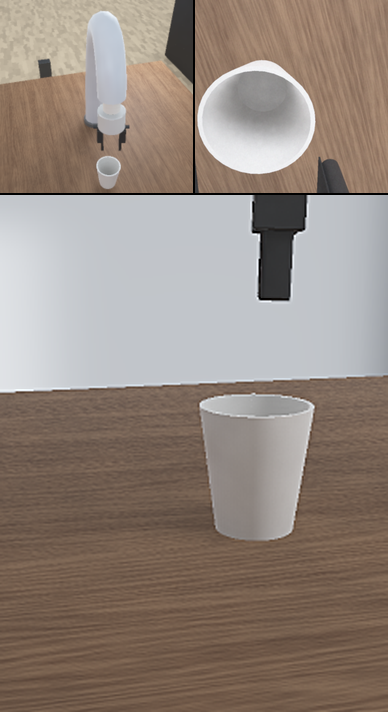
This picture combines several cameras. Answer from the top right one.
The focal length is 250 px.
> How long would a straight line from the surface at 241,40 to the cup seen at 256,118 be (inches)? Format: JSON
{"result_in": 3.0}
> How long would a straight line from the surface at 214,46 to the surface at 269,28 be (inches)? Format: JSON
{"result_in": 2.1}
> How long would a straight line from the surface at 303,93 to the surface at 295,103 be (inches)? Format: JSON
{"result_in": 2.1}
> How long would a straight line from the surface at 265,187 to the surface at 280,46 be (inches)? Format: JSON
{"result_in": 6.3}
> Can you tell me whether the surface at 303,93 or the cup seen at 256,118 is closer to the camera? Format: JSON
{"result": "surface at 303,93"}
